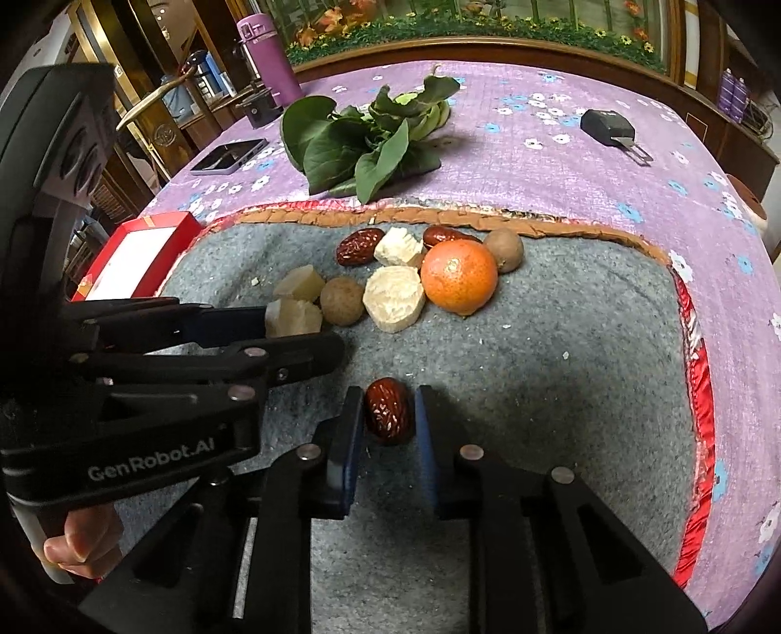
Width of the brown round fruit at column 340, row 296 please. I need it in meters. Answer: 0.020 meters
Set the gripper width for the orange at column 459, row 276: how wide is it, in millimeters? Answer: 33 millimeters
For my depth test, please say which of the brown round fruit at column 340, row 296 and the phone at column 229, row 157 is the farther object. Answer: the phone
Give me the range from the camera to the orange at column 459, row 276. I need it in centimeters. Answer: 11.9 centimeters
